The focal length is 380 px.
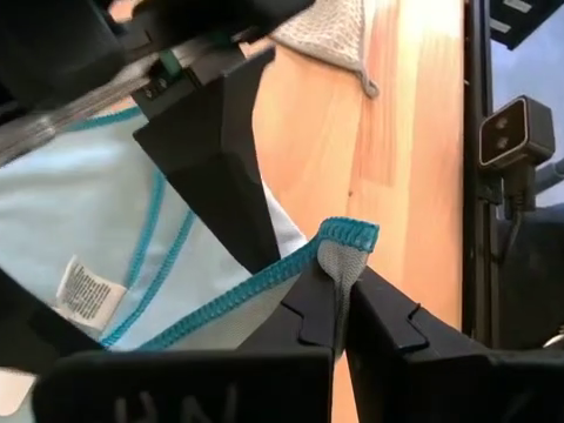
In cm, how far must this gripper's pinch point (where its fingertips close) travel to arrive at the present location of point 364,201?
16.6

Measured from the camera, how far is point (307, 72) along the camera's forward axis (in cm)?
29.6

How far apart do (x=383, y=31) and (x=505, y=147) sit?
0.151m

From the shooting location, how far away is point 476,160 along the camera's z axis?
0.957ft

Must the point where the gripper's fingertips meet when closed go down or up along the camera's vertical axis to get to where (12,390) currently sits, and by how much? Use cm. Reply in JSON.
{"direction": "down", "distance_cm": 6.4}

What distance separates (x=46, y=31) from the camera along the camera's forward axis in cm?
8.1

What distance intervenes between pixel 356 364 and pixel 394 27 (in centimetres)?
33.6

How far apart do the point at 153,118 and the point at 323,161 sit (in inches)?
6.09

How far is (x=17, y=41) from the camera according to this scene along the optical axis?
79 mm

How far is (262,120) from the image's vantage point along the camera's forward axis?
0.270 meters

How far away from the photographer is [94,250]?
214 millimetres

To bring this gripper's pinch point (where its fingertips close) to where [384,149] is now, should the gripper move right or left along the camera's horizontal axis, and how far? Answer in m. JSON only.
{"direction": "right", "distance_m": 0.062}

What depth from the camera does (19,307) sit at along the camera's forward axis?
0.274 feet

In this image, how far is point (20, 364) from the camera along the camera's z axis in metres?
0.086

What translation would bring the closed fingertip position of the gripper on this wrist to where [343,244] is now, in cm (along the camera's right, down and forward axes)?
(-0.1, -1.2, -1.7)

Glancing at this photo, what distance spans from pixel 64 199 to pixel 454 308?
0.834 feet

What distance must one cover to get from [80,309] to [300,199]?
14.1cm

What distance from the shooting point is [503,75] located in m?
1.448

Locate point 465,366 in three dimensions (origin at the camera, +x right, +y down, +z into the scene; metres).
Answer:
(0.021, 0.017, 0.042)

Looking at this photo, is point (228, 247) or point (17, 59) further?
point (228, 247)

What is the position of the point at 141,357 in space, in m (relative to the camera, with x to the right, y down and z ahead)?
(-0.013, 0.014, 0.036)

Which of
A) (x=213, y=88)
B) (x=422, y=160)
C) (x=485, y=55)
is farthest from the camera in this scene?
(x=485, y=55)

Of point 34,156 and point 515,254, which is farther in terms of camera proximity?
point 515,254

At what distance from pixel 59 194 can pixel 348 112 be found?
20.2 cm

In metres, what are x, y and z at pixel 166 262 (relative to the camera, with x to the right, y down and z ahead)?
(-0.065, 0.029, 0.219)

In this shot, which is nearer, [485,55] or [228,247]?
[228,247]

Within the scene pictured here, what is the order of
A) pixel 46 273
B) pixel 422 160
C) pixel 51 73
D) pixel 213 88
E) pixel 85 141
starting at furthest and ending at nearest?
1. pixel 422 160
2. pixel 85 141
3. pixel 46 273
4. pixel 213 88
5. pixel 51 73
